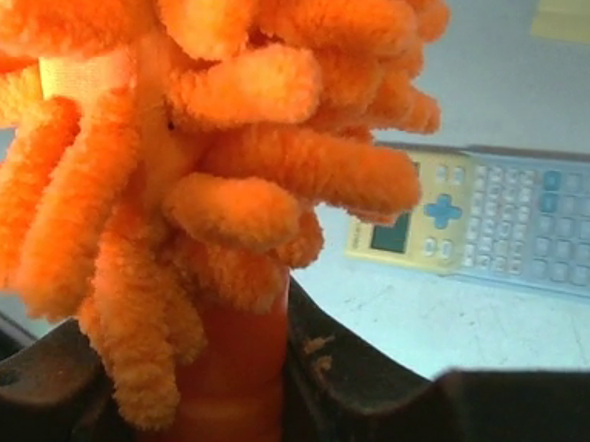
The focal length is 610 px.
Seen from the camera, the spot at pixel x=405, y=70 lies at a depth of 9.4 centimeters.
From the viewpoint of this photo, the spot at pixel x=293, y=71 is 7.0 centimeters away.
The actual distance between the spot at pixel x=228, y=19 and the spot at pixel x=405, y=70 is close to 3.6 centimeters.
